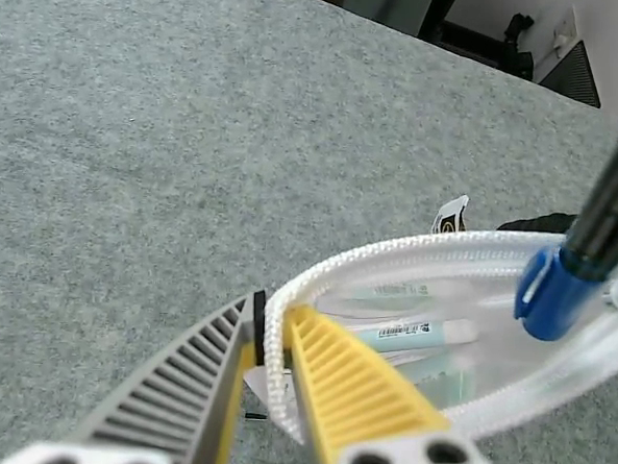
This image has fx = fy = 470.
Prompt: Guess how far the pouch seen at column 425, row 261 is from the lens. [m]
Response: 0.147 m

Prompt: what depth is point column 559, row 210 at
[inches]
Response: 17.6 in

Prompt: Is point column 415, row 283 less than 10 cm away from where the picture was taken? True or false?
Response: false

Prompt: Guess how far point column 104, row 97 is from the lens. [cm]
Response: 37.3 cm

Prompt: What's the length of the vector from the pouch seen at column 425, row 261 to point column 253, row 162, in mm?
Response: 257 mm

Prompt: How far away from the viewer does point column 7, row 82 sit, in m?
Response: 0.356 m

